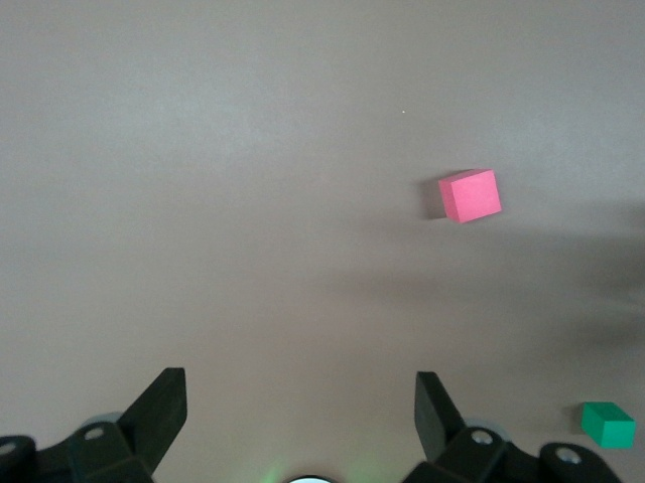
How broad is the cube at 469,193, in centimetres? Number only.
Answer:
7
